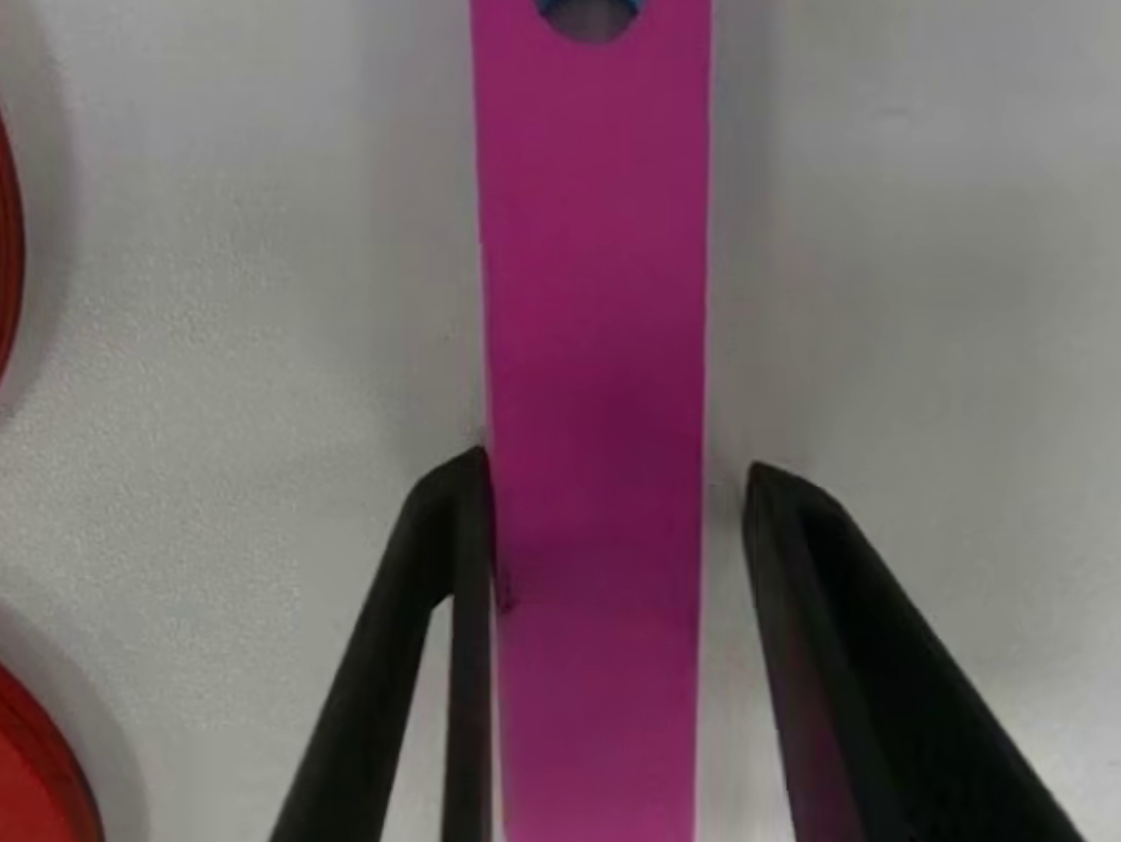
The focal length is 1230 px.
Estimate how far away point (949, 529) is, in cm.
12.9
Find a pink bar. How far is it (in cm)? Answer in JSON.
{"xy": [589, 109], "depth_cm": 9.9}
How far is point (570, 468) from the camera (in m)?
0.111
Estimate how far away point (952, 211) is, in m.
0.117
